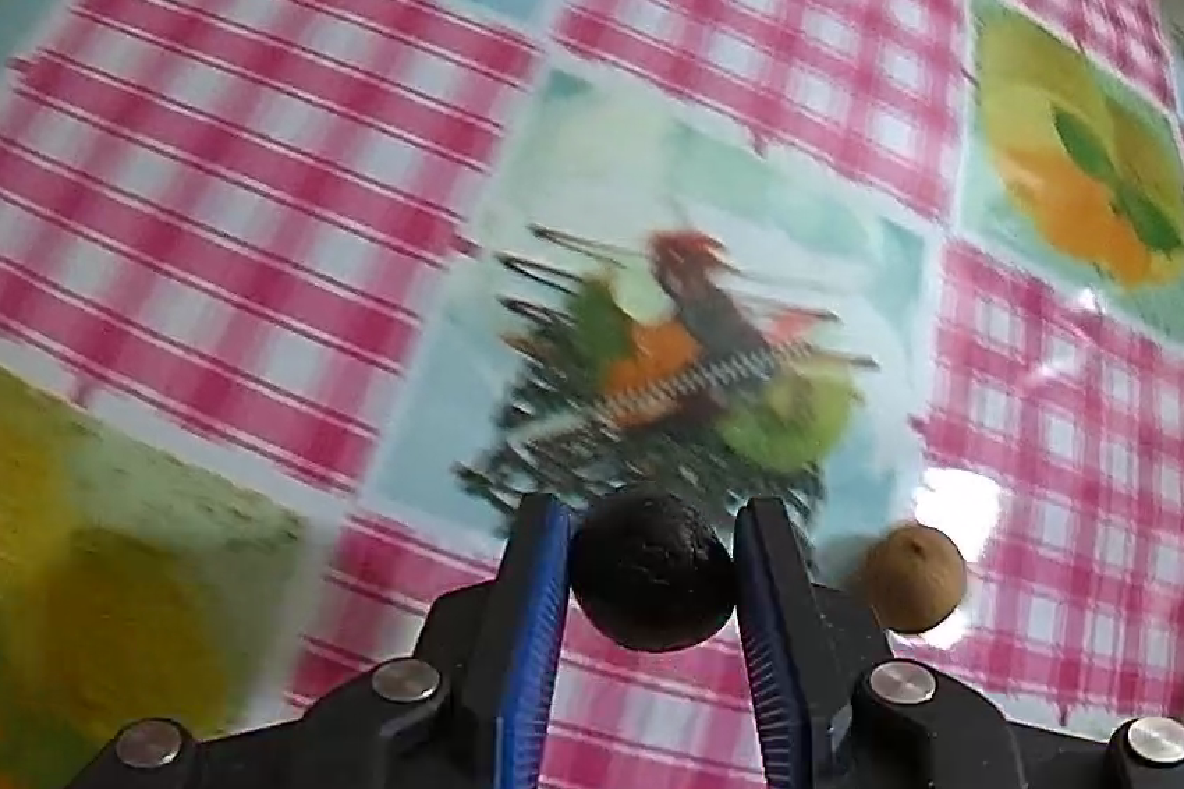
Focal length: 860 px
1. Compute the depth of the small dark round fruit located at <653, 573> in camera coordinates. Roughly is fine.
Approximately 11 cm.
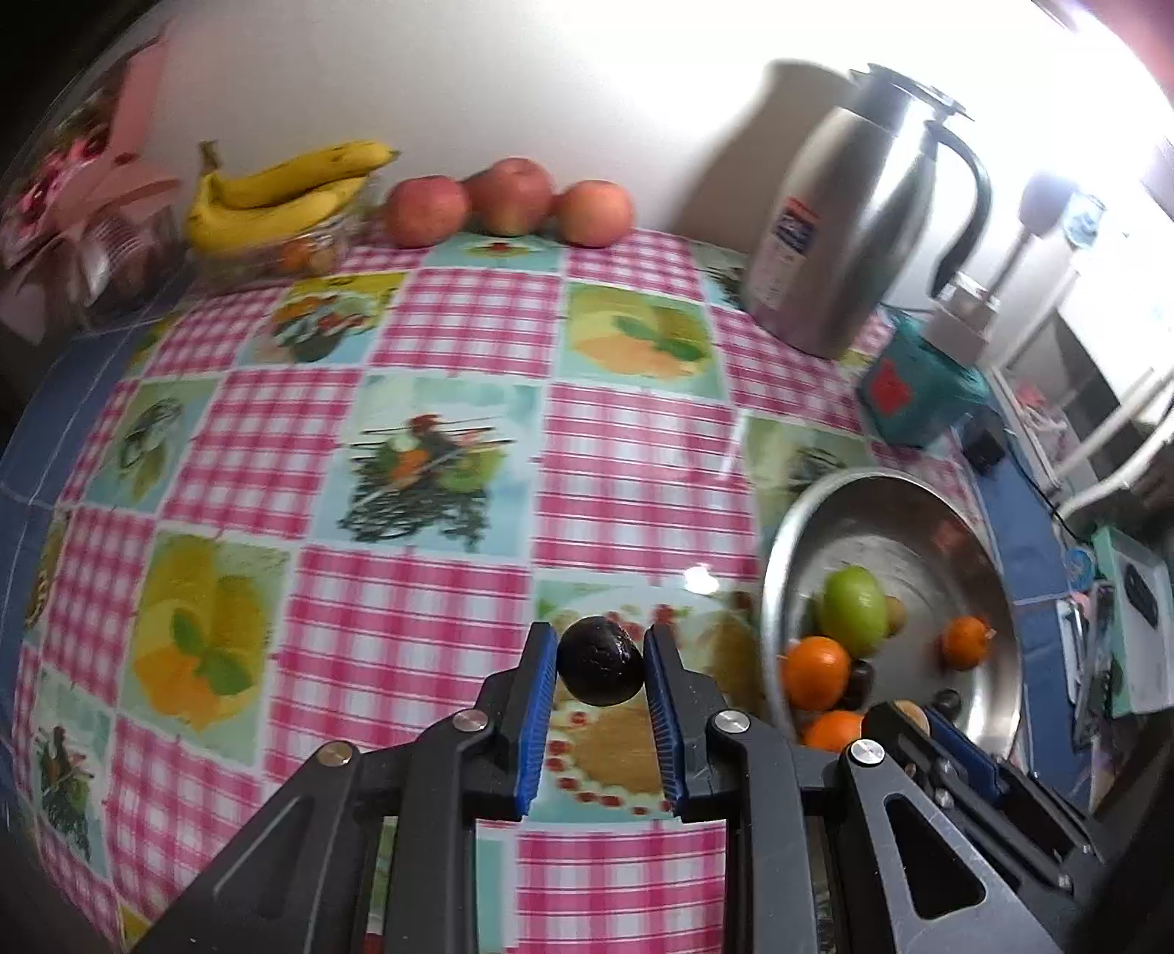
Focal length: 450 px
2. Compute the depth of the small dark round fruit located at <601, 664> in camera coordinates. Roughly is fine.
Approximately 11 cm.
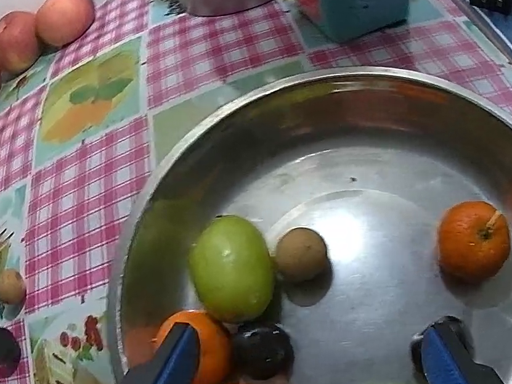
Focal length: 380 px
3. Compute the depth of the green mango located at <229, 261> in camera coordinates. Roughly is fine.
Approximately 16 cm.
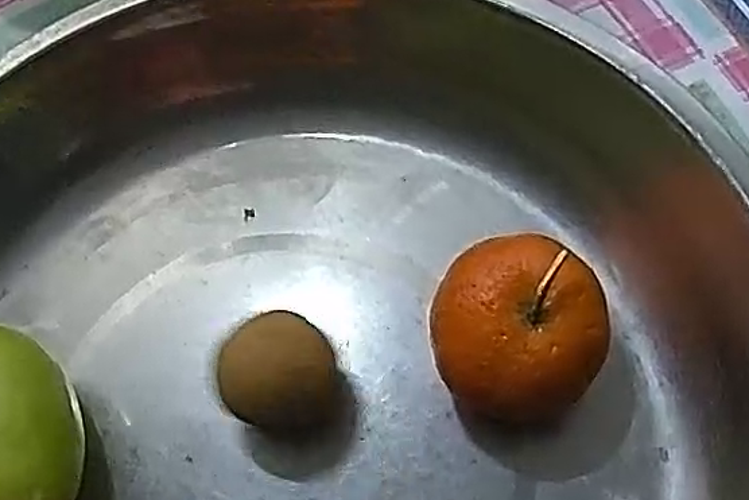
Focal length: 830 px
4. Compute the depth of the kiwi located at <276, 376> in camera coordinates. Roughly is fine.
Approximately 16 cm.
